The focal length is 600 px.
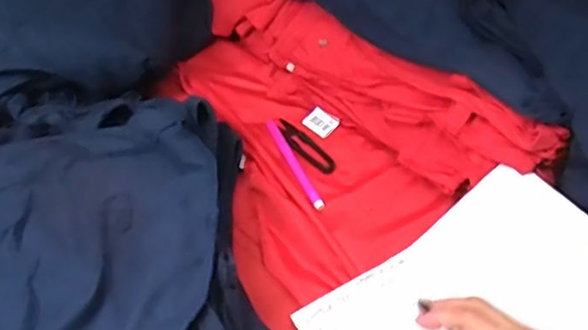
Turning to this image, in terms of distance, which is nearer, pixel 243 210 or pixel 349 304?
pixel 349 304

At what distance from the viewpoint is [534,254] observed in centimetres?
51.2

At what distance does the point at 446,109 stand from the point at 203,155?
9.03 inches

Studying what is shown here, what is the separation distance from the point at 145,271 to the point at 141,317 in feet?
0.136

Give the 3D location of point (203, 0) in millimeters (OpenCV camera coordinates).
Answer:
(-113, -206, 749)

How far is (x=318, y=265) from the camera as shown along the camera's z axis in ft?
1.749

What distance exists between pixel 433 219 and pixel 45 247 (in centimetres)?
34.1

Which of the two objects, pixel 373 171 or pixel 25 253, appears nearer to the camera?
pixel 25 253

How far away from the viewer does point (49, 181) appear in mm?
523

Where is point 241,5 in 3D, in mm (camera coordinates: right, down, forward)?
(-64, -194, 726)

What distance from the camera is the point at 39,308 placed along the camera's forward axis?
18.37 inches

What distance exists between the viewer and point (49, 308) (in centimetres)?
46.6

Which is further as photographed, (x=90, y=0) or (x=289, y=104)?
(x=289, y=104)

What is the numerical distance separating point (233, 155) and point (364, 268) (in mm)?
167

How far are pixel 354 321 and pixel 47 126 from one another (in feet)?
1.114

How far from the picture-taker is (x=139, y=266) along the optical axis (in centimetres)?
45.9

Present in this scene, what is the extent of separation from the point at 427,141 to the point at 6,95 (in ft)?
1.339

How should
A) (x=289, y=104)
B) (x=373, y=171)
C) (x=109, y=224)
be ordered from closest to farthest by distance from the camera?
(x=109, y=224) < (x=373, y=171) < (x=289, y=104)

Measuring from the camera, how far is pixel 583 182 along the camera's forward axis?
1.642 feet

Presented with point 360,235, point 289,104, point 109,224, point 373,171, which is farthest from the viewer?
point 289,104

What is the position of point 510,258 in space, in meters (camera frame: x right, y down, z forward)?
(0.188, 0.081, 0.521)

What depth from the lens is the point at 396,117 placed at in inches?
23.99

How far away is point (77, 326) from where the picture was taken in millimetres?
457
